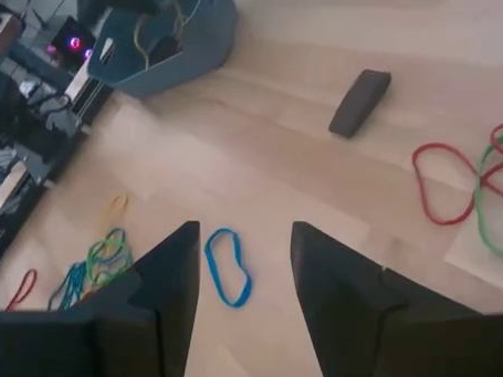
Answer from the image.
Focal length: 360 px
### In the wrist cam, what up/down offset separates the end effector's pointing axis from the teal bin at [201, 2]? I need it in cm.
10.0 up

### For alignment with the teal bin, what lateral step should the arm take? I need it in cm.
2.5 to the left

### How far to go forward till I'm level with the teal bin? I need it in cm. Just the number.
33.0

